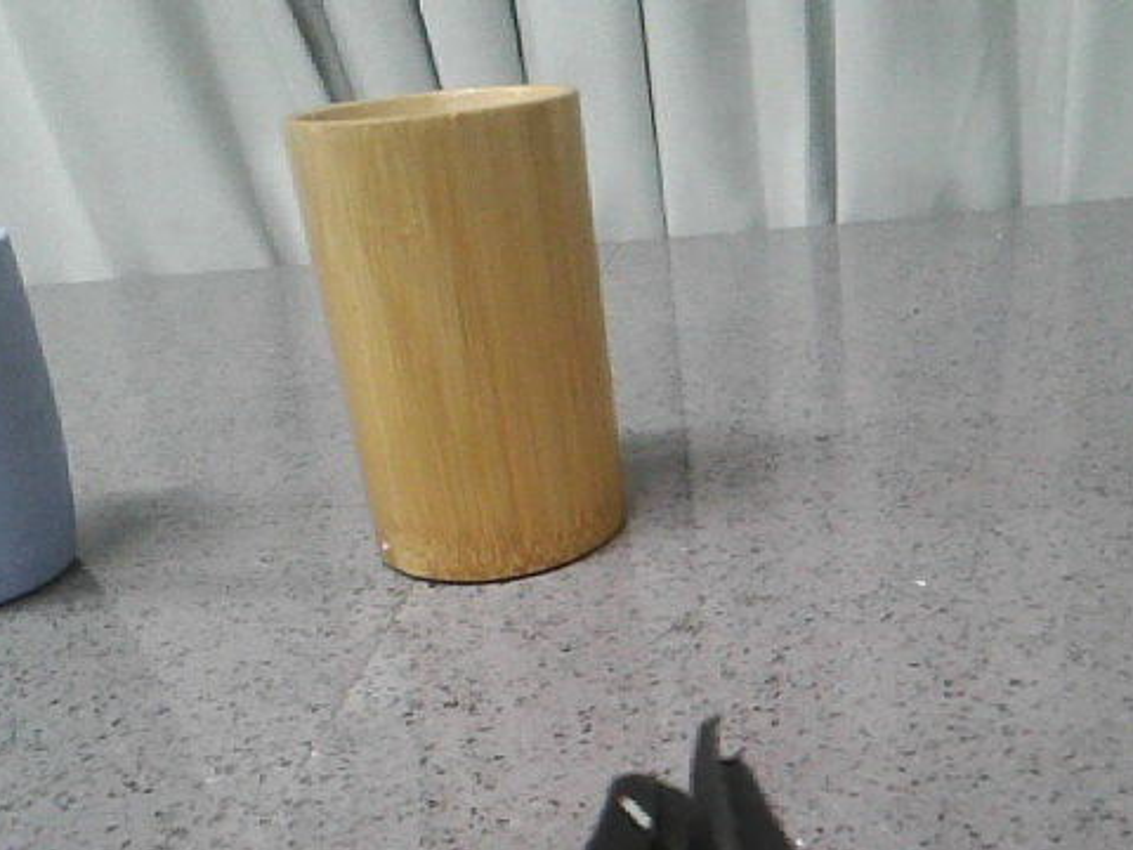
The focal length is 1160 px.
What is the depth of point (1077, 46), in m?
0.667
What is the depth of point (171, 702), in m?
0.304
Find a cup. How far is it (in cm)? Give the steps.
Location: (447, 206)
Endpoints: (337, 351), (602, 319)
Span in the image = √((602 - 337)² + (351 - 319)²) = 267 px
True span ≈ 7.5 cm
Distance from the camera = focal length × true span / span in the image = 1160 × 7.5 / 267 = 32.6 cm
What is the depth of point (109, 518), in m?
0.421
